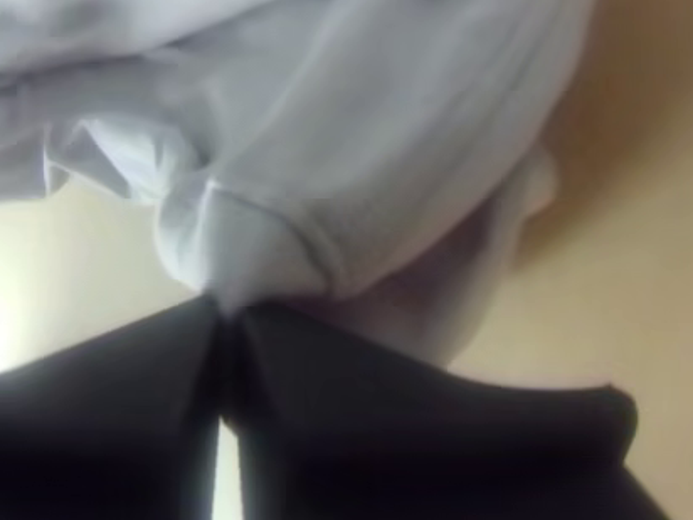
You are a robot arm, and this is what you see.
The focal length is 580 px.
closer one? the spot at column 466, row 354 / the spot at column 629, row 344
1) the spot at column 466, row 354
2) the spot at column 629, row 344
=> 2
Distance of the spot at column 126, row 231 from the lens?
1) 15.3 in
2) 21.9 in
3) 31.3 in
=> 1
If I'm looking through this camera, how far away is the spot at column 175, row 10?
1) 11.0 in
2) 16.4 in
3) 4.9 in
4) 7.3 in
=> 1
